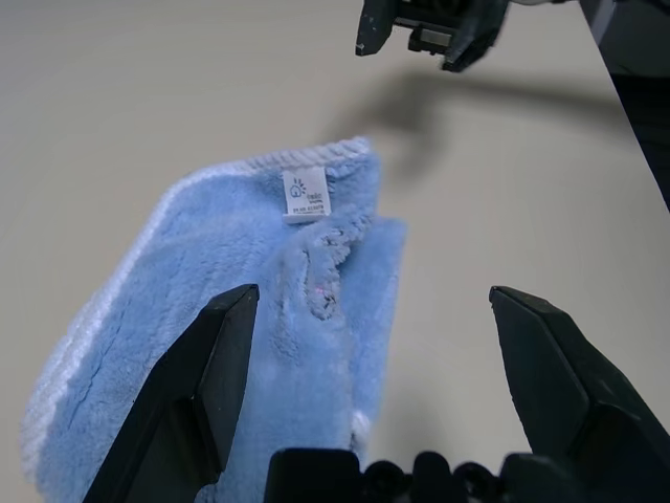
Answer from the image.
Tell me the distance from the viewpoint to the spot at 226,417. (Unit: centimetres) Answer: The spot at 226,417 sits about 9.1 cm away.
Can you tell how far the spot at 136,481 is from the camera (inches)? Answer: About 2.5 in from the camera.
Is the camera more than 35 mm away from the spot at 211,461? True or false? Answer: true
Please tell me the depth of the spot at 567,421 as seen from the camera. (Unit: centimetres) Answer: The spot at 567,421 sits about 8.1 cm away.
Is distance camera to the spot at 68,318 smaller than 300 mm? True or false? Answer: true
